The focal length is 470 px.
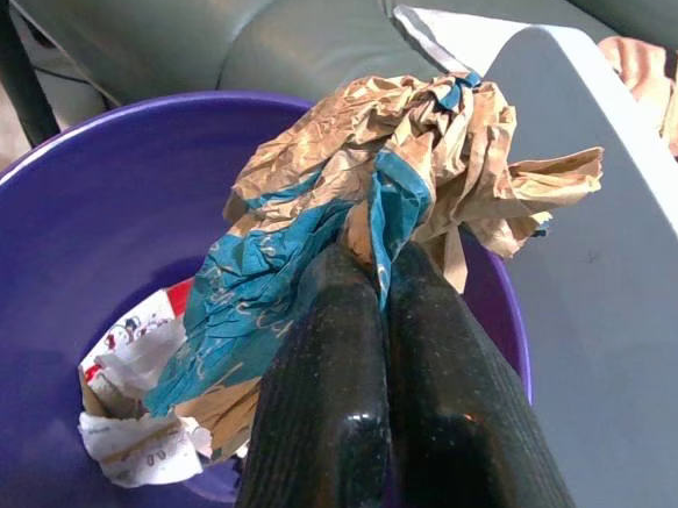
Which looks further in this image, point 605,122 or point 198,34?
point 198,34

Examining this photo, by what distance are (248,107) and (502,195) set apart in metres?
0.196

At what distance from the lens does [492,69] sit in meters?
0.309

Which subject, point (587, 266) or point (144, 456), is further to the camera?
point (144, 456)

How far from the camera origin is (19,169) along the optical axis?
22.0 centimetres

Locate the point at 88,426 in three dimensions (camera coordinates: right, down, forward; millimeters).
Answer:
(-180, 124, 339)

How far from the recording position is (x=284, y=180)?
0.135 m

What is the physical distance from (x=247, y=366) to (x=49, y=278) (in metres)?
0.206

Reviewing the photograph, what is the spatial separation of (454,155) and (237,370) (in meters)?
0.078

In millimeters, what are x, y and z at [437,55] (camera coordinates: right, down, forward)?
(115, -232, 541)

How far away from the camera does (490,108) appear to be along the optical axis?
0.103 metres

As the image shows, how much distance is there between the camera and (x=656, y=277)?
8.98 inches

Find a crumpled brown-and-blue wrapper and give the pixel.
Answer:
(358, 193)

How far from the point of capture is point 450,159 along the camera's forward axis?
9.9 cm

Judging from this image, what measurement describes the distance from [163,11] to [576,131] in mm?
475

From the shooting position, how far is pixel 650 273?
23.0 centimetres

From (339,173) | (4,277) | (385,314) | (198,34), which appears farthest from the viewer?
(198,34)

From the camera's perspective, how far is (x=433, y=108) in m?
0.102
